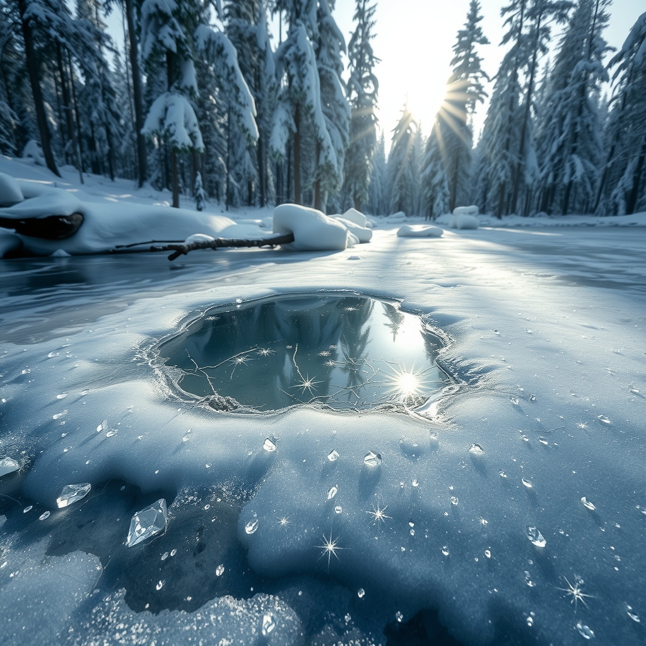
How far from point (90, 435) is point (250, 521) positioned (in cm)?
84

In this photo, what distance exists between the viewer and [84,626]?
0.69 meters

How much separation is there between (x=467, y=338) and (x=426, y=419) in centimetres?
105

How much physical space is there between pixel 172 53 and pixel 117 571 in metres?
13.8

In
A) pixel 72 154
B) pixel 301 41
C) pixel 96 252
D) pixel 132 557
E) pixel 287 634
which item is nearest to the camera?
pixel 287 634

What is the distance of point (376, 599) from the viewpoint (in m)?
0.76

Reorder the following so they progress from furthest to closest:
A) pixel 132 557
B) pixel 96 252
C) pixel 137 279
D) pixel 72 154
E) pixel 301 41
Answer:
pixel 72 154 → pixel 301 41 → pixel 96 252 → pixel 137 279 → pixel 132 557

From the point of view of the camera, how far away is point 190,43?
10.1 m

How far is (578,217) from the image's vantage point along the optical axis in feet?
64.7

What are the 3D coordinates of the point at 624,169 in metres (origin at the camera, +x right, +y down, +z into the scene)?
(18.97, -9.67, 19.09)

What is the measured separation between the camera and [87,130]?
25609 mm

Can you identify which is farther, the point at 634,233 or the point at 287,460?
the point at 634,233

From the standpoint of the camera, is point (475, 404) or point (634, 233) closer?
point (475, 404)

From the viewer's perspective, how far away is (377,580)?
785 mm

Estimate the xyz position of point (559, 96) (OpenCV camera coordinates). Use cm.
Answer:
(1479, -1420, 1898)

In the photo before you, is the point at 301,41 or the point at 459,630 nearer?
the point at 459,630

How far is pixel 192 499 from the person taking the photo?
3.32ft

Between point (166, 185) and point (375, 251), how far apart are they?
2319 centimetres

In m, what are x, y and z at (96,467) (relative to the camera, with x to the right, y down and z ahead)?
(-0.84, 0.54, 1.13)

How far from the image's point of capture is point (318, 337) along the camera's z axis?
98.1 inches

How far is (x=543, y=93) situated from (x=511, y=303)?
3407 centimetres

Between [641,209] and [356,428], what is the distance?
27.4m

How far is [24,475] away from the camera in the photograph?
1.10 metres
